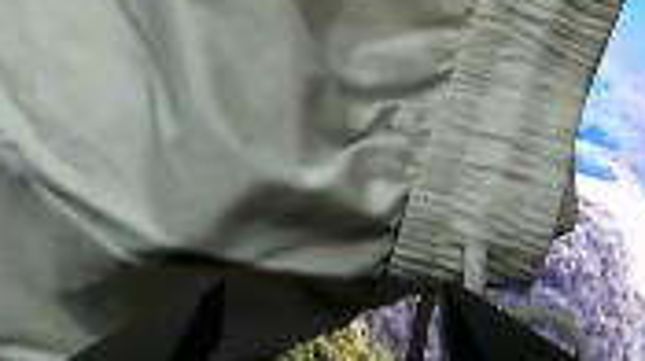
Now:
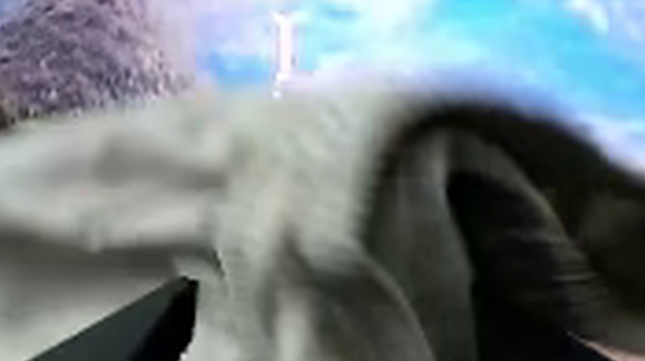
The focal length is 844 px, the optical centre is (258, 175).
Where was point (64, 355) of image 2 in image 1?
on the gripper
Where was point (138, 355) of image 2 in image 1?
on the gripper
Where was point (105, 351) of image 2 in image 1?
on the gripper
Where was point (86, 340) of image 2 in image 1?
on the gripper
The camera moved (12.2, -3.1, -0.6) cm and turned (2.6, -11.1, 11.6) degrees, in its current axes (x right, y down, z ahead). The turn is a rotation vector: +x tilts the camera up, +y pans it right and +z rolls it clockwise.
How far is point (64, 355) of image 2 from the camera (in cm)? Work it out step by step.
Match in image 1: it moves with the camera, so can't triangulate
Estimated depth ~ 12.5 cm
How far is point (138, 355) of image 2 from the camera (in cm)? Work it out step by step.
Match in image 1: it moves with the camera, so can't triangulate
Estimated depth ~ 13.2 cm
